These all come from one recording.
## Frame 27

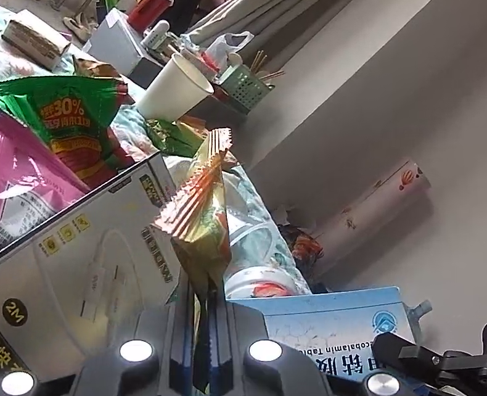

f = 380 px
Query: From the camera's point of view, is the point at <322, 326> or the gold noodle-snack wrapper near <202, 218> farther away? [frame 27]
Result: It's the point at <322, 326>.
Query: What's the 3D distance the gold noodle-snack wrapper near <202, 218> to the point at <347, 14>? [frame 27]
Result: It's about 64.0 inches.
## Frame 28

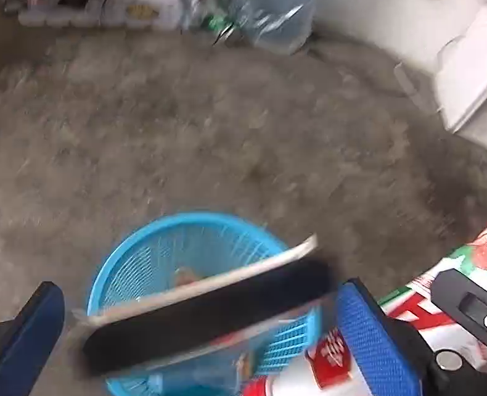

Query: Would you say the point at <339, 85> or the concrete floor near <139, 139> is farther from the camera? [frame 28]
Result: The point at <339, 85>, I'd say.
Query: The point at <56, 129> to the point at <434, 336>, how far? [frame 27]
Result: I get 71.6 inches.
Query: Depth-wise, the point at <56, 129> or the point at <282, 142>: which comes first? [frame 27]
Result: The point at <56, 129>, I think.
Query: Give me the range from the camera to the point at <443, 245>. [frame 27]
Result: It's 64.1 inches away.
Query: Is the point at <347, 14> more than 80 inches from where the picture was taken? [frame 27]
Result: no
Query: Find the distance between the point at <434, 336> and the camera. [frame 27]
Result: I'd say 61.1 inches.
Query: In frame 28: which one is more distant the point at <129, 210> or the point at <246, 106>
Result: The point at <246, 106> is the more distant one.
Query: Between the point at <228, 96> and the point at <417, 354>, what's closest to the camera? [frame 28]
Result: Going with the point at <417, 354>.
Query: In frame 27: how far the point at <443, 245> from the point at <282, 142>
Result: Somewhere around 36.6 inches.
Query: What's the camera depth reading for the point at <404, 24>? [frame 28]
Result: Looks like 41.8 inches.
